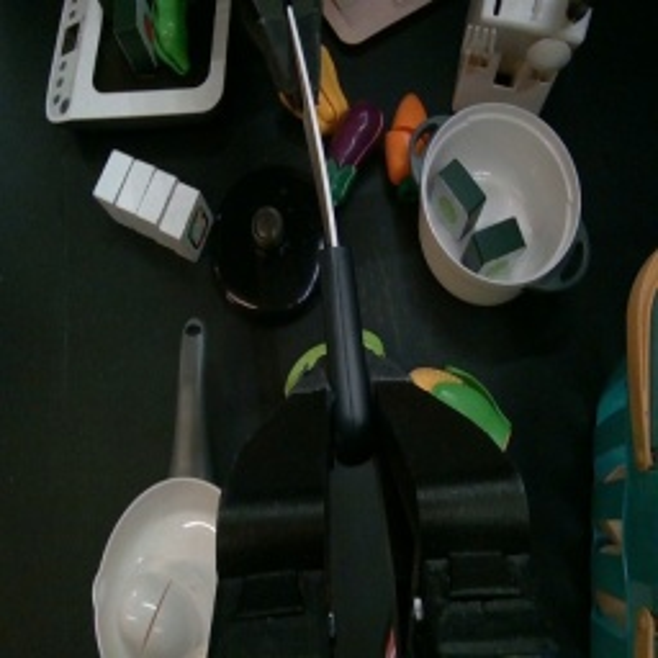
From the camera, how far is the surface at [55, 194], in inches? 15 inches.
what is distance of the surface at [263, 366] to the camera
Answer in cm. 32 centimeters.
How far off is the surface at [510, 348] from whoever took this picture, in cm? 31 centimeters.
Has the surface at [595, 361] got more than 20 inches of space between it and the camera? No.
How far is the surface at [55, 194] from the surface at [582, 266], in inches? 18 inches.
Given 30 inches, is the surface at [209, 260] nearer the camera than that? Yes.
